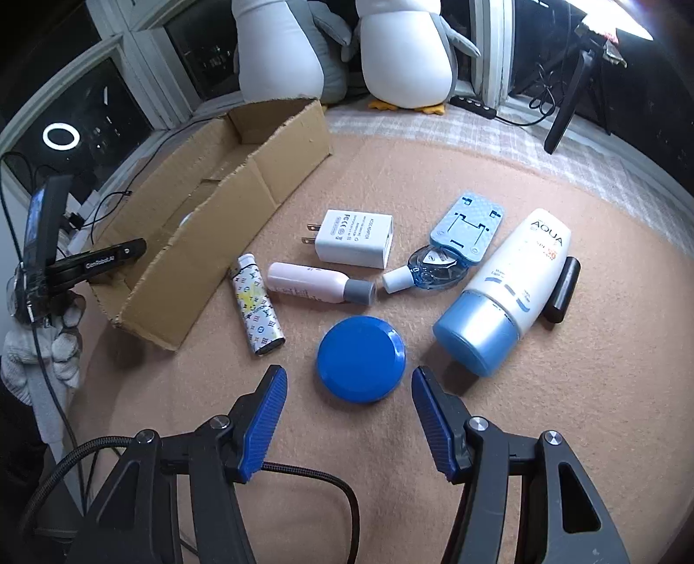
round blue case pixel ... (361, 358)
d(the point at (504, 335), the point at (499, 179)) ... 0.167 m
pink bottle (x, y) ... (312, 282)
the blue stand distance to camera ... 0.166 m
